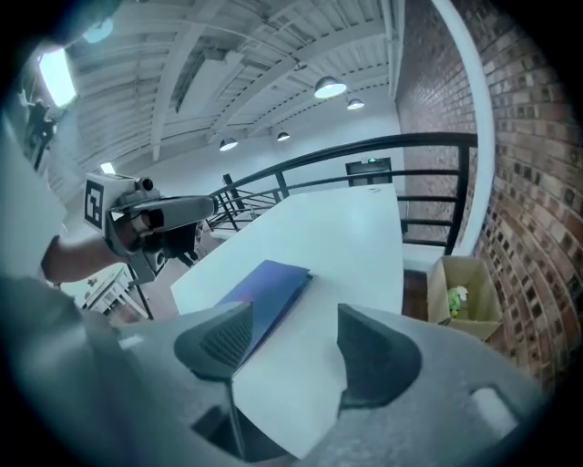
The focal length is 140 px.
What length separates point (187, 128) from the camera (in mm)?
2619

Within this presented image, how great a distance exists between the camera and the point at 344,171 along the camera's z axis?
5.60 m

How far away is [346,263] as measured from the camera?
9.81 inches

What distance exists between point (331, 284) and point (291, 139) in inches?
279.26

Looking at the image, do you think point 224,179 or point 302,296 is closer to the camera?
point 302,296

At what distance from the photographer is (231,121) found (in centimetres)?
362.3

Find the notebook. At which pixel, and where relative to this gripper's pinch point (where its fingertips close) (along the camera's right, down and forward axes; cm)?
(269, 287), offset (-3.8, 4.6, 14.1)

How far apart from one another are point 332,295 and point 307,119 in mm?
6821

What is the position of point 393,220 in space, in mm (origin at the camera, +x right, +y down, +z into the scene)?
(255, -36, 303)

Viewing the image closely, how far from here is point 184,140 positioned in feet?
10.23

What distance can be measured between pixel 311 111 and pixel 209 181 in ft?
15.96

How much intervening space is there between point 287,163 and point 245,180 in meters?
0.66

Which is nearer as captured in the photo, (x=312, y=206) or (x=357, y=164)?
(x=312, y=206)

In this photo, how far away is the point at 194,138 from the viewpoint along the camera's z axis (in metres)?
3.35

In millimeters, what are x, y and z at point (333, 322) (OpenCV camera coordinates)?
(55, 117, 163)

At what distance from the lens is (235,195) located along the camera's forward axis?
12.034 feet

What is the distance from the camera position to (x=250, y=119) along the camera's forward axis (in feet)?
13.32

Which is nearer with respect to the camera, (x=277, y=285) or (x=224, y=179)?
(x=277, y=285)
